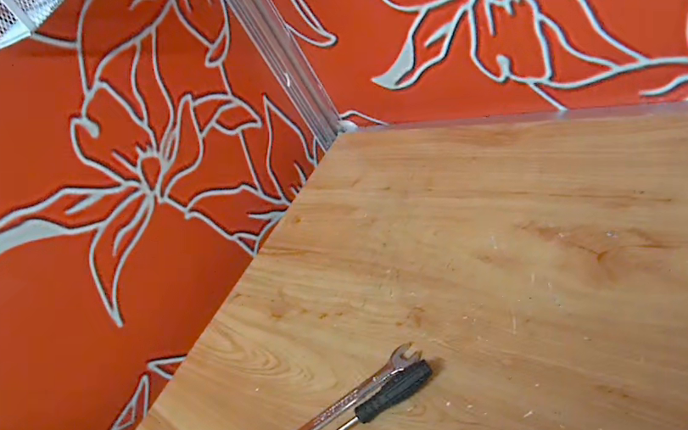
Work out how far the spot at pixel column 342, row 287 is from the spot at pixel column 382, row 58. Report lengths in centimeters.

28.6 cm or so.

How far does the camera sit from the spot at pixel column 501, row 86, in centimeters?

67.4 cm, roughly.

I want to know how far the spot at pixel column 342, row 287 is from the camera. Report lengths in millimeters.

Roughly 616 mm.

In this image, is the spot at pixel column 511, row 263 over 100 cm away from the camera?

no

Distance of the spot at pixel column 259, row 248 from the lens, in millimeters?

Maybe 818 mm.

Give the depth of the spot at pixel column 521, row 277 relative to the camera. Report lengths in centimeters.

That's 50.1 cm.

